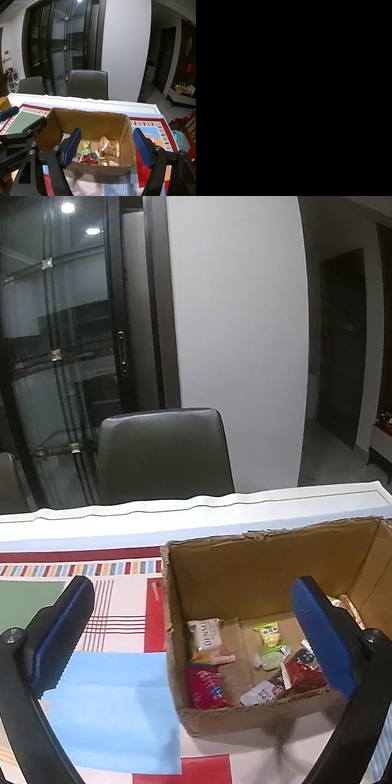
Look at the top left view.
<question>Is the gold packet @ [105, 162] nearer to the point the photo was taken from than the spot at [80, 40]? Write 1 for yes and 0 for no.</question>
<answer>1</answer>
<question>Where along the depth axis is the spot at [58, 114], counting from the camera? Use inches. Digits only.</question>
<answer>10.9</answer>
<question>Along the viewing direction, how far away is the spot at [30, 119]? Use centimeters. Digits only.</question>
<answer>41.8</answer>
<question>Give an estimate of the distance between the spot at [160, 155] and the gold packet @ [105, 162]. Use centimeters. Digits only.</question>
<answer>24.7</answer>
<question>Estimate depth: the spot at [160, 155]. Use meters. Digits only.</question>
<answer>0.056</answer>
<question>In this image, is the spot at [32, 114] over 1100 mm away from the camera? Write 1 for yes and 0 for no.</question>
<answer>0</answer>
